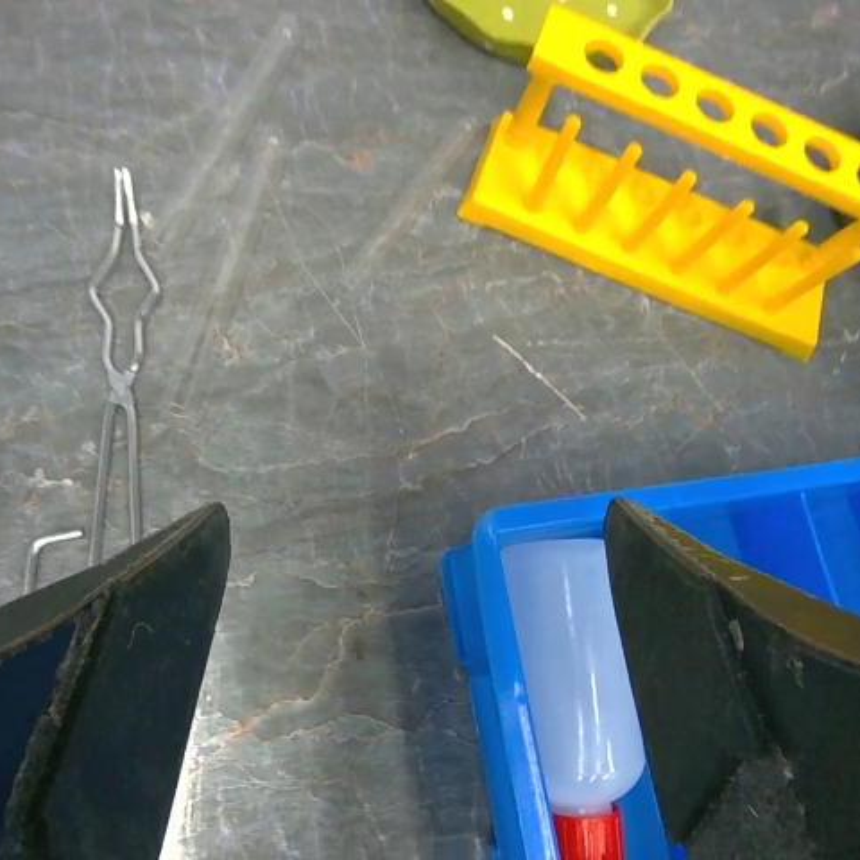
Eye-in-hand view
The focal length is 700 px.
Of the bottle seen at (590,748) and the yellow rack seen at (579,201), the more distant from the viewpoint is the yellow rack.
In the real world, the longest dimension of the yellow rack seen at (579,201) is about 20.3 cm.
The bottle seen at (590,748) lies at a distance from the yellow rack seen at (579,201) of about 30.3 cm.
